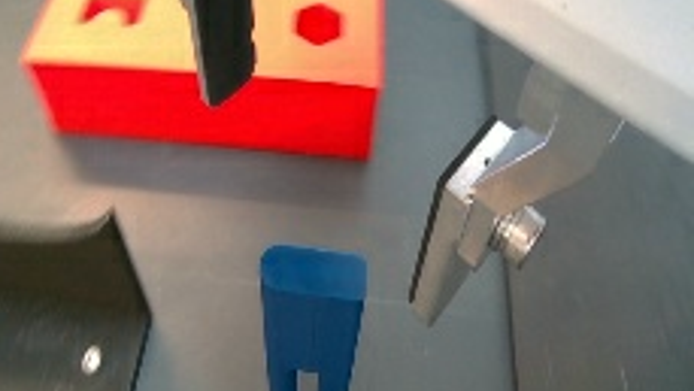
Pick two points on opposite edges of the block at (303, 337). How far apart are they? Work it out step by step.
True span ≈ 3.7 cm
Endpoints: (265, 337), (356, 337)
Apparent span = 356 - 265 = 91 px
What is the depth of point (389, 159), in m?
0.331
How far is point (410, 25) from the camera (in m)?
0.395
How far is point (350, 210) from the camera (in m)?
0.312
